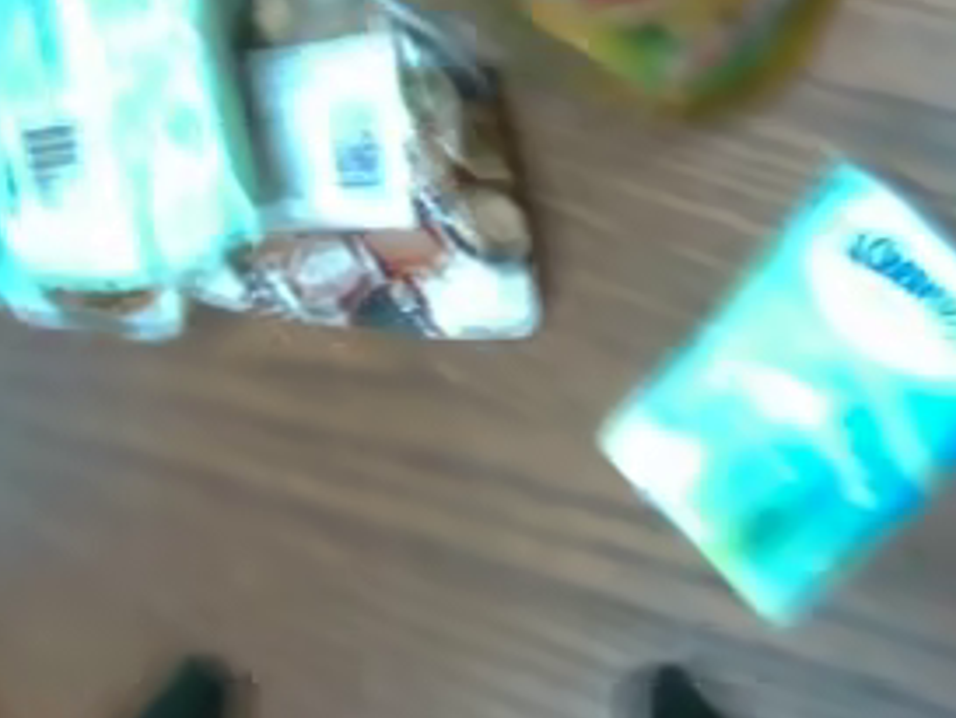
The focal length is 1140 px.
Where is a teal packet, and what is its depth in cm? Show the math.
Location: (835, 387)
Endpoints: (722, 303), (928, 488)
Apparent size = sqrt((928 - 722)^2 + (488 - 303)^2) = 277 px
True size: about 4.9 cm
Distance from the camera = focal length * true size / apparent size = 1140 * 4.9 / 277 = 20.2 cm
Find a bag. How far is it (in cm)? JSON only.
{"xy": [197, 92], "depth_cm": 24.9}
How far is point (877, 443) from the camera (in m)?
0.201
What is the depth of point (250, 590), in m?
0.315
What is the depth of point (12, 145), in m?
0.274
